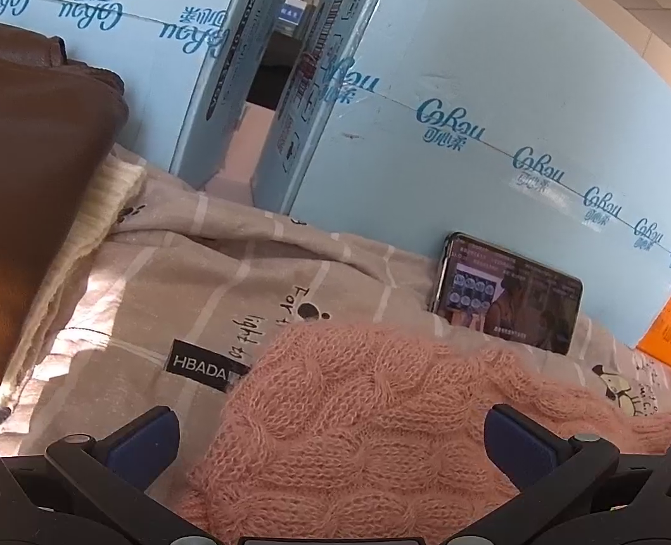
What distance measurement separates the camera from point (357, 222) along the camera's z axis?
1.108 ft

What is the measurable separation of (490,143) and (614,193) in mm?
152

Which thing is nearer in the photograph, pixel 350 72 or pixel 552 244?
pixel 350 72

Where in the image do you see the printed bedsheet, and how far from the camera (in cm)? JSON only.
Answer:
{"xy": [180, 290], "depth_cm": 23.9}

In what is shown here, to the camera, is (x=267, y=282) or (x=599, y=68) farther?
(x=599, y=68)

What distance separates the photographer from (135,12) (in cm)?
26.4

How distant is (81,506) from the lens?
0.222 feet

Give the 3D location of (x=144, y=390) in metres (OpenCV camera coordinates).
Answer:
(-0.076, 0.046, 0.172)

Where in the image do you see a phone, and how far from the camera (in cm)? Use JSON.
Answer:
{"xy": [509, 290], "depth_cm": 37.3}

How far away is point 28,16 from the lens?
26.0 cm

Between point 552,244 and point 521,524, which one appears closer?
point 521,524

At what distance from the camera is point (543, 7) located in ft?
0.922

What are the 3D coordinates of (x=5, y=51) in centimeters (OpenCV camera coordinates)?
(-19.8, -13.6, 21.1)

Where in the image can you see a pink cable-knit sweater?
(364,417)

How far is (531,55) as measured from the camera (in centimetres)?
29.9

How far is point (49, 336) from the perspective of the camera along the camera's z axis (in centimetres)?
17.4

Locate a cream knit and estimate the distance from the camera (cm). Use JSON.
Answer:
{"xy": [91, 227], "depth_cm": 21.1}

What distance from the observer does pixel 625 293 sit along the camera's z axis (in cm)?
44.1

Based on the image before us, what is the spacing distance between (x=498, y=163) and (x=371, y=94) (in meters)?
0.113

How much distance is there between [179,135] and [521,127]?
24.8cm

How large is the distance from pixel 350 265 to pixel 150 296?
133 mm
